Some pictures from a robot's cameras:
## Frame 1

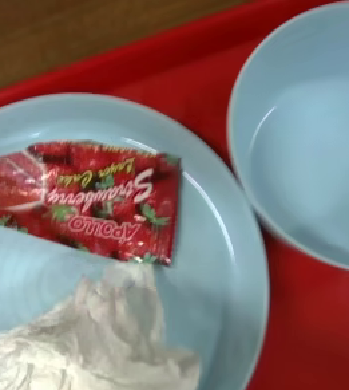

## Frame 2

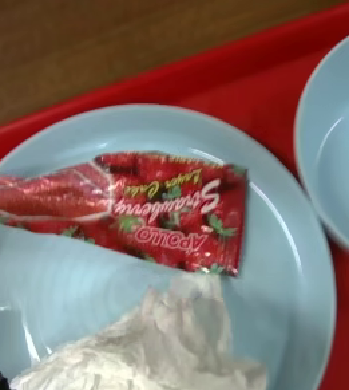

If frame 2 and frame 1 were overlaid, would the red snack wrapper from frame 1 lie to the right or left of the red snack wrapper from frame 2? Left
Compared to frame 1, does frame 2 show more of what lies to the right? No
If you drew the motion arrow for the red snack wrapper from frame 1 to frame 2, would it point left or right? Right
